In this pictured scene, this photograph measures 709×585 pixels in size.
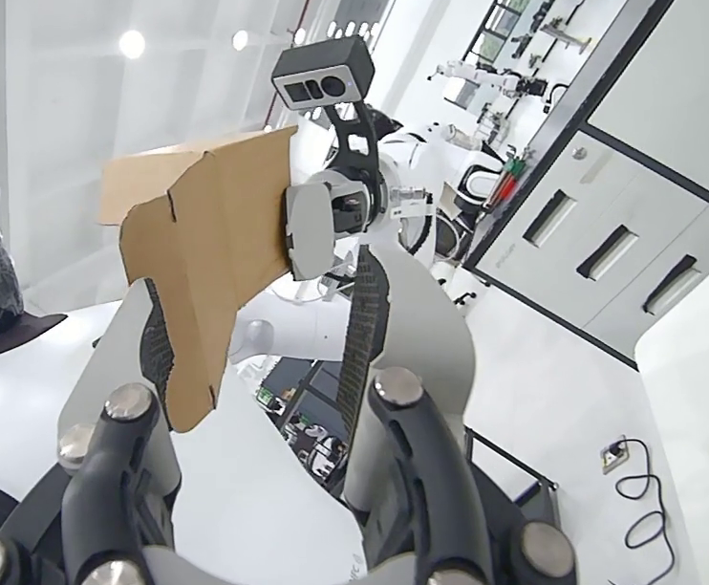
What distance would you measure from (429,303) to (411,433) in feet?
0.108

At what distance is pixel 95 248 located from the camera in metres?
5.140

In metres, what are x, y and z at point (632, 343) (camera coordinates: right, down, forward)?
(0.612, 0.117, 1.094)

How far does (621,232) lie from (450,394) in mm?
1041

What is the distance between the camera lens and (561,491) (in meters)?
1.953

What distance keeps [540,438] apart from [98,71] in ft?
16.405

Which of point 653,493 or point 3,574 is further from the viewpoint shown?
point 653,493

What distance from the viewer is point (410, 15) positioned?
663.7cm

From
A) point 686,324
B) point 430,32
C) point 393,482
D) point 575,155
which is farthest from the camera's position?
point 430,32

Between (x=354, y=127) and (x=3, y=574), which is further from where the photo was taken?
(x=354, y=127)

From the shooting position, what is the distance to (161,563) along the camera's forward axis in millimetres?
60

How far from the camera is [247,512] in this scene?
15.70 inches

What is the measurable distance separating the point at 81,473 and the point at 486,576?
64 mm

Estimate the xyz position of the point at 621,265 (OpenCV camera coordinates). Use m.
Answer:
(0.550, -0.054, 1.022)

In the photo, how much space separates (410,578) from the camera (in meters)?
0.062

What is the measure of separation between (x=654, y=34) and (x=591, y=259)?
16.99 inches

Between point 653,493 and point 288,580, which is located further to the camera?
point 653,493

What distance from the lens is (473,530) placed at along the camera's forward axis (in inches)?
2.69

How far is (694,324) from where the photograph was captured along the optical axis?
63.3cm

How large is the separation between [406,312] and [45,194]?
210.53 inches

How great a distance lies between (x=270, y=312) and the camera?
0.643 m

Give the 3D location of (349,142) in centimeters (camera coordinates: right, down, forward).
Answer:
(-0.9, -12.5, 39.1)

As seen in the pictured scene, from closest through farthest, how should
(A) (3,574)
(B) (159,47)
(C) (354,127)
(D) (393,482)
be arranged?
(A) (3,574) < (D) (393,482) < (C) (354,127) < (B) (159,47)
